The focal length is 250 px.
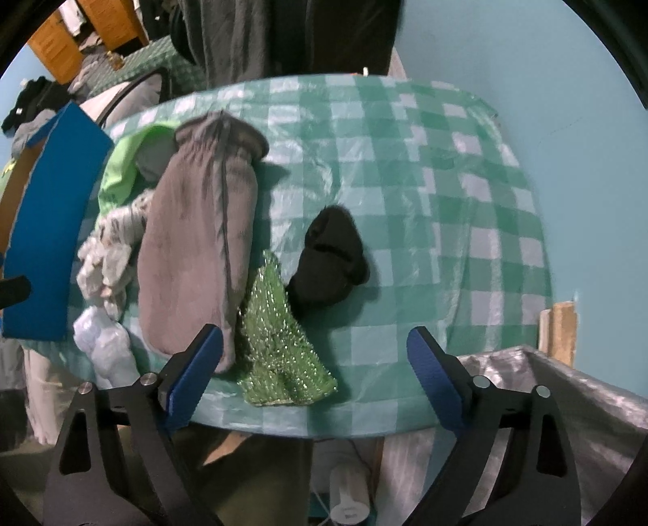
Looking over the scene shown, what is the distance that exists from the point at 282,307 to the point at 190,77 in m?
1.673

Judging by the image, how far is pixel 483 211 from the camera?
0.649 ft

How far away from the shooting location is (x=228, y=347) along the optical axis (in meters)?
0.152

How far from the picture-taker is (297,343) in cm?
14.7

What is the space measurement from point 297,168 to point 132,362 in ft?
0.781

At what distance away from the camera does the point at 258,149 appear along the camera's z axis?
0.196 m

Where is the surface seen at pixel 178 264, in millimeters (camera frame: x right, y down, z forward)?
(-103, 2, 171)

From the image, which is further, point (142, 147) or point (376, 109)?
point (376, 109)

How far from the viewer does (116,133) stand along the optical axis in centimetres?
26.5

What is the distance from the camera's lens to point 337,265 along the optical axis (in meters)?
0.164

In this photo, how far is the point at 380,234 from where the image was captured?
200 mm

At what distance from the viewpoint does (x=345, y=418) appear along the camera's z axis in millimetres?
165

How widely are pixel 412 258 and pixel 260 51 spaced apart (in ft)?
1.721

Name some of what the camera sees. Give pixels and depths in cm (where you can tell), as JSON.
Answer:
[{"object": "black sock", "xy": [332, 258], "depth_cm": 16.5}, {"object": "silver-lined bin", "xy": [567, 404]}, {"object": "long grey mitten", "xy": [198, 250], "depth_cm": 17.3}, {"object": "blue wall", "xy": [547, 81]}]

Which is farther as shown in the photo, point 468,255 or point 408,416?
point 468,255

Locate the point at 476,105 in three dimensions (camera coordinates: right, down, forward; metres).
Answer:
(0.216, -0.208, 0.230)

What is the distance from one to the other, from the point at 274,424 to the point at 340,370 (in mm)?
70

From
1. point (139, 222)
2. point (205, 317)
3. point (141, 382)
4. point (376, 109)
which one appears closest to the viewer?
point (141, 382)
